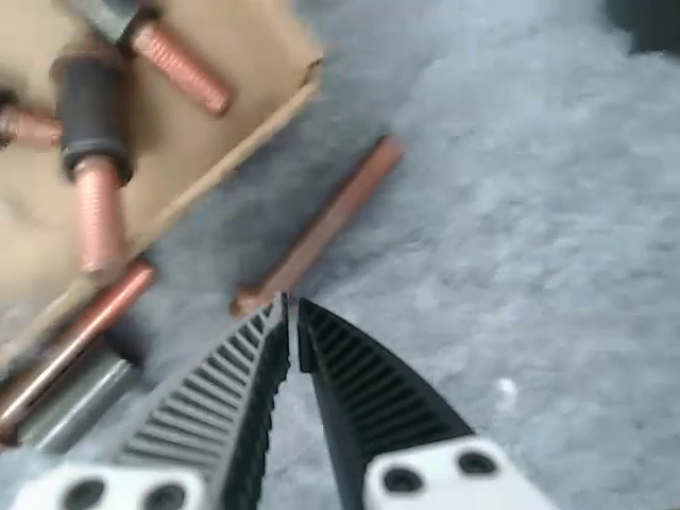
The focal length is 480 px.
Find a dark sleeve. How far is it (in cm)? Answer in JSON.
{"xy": [69, 394], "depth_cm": 13.8}
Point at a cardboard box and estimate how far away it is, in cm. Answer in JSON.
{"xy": [228, 137], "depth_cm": 14.6}
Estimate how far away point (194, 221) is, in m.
0.150
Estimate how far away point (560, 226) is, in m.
0.158
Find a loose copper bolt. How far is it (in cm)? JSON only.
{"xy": [324, 220], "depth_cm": 14.7}
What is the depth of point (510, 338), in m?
0.160
